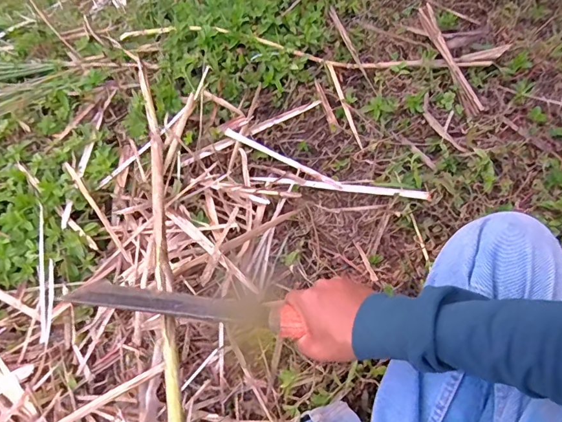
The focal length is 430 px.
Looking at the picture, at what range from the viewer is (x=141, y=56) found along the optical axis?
37.75 inches

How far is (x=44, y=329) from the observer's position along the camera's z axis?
24.71 inches

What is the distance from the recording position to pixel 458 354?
1.204 feet

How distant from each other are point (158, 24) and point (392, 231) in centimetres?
72.8

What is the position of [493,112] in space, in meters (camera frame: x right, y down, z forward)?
(0.392, -0.181, 0.784)

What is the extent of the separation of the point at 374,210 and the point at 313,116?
238 mm

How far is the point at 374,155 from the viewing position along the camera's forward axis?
2.478 feet

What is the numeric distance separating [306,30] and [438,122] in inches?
13.88

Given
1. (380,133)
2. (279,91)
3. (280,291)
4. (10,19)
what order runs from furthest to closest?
(10,19), (279,91), (380,133), (280,291)

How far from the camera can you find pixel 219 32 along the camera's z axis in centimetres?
90.0

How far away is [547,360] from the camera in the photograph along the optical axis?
0.337 metres

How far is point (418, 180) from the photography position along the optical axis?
27.33 inches

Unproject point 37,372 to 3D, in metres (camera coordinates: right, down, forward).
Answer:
(-0.335, 0.223, 0.615)

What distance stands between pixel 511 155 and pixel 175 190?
566 mm

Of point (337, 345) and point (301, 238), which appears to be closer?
point (337, 345)

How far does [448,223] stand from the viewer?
0.672 meters

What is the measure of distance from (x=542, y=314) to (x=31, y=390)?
0.624m

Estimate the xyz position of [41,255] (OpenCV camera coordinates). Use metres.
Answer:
(-0.365, 0.069, 0.681)

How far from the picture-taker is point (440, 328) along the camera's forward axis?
14.69 inches

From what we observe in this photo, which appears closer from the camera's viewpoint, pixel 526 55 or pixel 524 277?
pixel 524 277

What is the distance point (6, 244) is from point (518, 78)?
93.8cm

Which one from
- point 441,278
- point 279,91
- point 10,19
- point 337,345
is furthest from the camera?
point 10,19

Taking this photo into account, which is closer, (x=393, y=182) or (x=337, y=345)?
(x=337, y=345)
